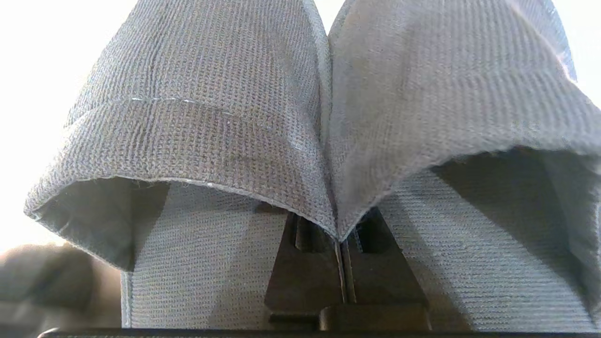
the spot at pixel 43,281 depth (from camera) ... 45 cm.
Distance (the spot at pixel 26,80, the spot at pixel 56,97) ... 4 cm.
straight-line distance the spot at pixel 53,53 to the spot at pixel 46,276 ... 33 cm.
